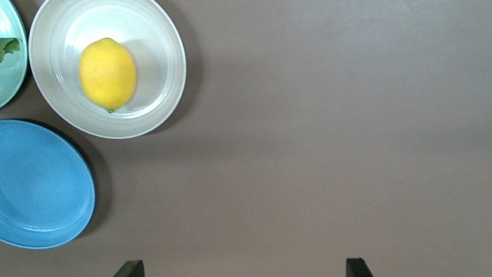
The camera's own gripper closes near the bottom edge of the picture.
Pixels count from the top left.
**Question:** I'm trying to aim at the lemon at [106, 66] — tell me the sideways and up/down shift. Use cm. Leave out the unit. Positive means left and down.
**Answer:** [+17.5, -11.6]

